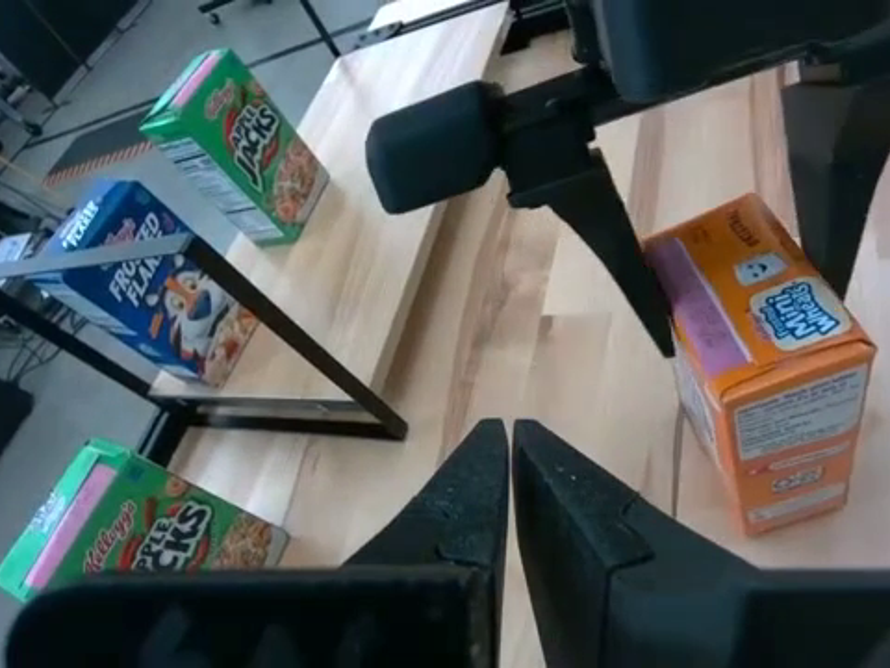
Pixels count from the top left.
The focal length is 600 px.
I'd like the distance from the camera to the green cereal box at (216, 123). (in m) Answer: 0.392 m, roughly.
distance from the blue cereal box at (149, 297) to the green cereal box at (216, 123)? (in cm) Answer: Estimated: 12.7 cm.
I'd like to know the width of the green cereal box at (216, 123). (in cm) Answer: I'd estimate 8.0 cm.
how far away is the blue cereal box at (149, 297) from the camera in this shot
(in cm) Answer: 34.9 cm, roughly.
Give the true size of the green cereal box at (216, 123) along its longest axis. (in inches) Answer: 4.9 in, roughly.
